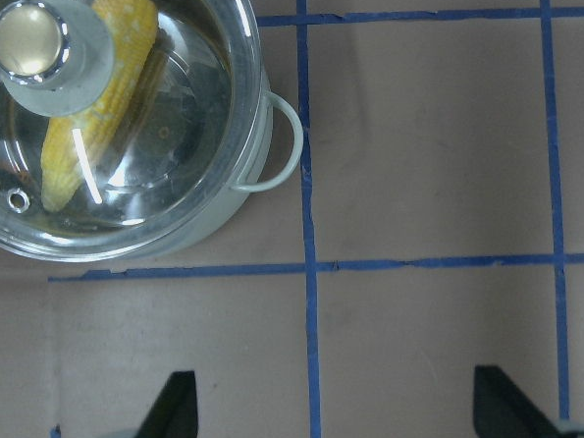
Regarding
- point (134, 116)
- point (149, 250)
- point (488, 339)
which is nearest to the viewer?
point (149, 250)

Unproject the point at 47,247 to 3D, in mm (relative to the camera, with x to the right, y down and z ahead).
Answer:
(-162, 19, 305)

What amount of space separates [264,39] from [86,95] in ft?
0.713

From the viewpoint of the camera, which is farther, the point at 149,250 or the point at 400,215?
the point at 400,215

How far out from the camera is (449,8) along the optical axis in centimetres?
43.5

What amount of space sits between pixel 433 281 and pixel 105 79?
0.327m

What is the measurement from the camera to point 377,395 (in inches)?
17.05

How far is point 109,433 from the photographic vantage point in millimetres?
436

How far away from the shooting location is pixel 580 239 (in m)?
0.432

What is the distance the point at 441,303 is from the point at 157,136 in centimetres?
30.1

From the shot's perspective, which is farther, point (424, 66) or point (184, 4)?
point (424, 66)

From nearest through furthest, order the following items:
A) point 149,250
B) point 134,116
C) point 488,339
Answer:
point 149,250
point 134,116
point 488,339

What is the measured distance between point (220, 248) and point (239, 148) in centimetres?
15.1

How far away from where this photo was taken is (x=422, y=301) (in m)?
0.433

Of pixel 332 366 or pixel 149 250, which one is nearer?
pixel 149 250

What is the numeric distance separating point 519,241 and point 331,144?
0.202 meters

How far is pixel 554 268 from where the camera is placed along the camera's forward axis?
0.432 m

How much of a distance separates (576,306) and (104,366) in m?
0.453

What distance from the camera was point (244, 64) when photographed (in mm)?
308

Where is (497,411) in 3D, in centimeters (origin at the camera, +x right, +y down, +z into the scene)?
(5.8, 5.4, 12.8)

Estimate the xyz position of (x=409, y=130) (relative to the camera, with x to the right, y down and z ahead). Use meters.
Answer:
(0.113, -0.085, 0.435)

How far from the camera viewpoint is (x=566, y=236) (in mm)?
432

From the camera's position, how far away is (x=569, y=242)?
1.418 ft
